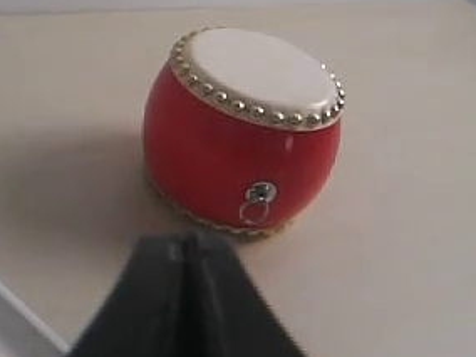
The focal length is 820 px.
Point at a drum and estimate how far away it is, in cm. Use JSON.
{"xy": [240, 150], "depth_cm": 50.9}
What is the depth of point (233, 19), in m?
0.86
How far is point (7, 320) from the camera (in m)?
0.44
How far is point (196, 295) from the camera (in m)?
0.10
